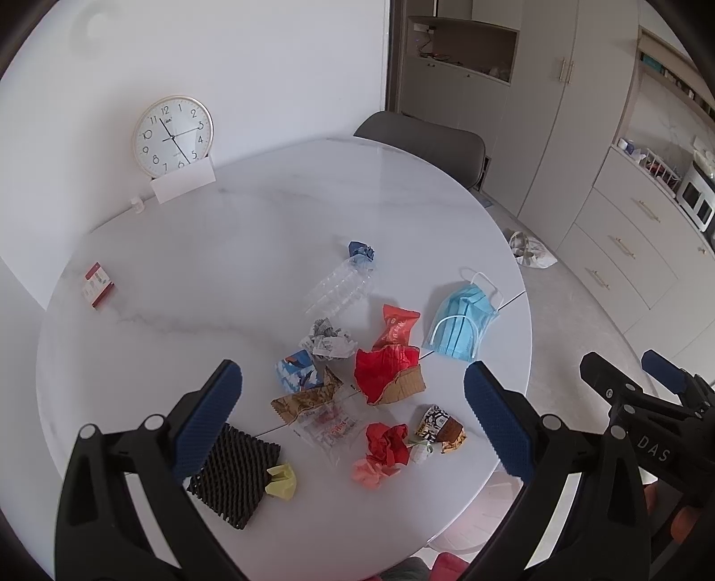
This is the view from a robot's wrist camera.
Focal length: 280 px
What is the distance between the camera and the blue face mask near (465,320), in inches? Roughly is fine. about 15 in
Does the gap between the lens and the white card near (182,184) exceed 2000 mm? no
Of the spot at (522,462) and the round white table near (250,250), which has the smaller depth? the spot at (522,462)
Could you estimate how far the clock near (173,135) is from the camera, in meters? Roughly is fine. about 0.58 m
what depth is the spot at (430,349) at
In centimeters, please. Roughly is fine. about 40 cm
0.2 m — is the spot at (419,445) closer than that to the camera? no
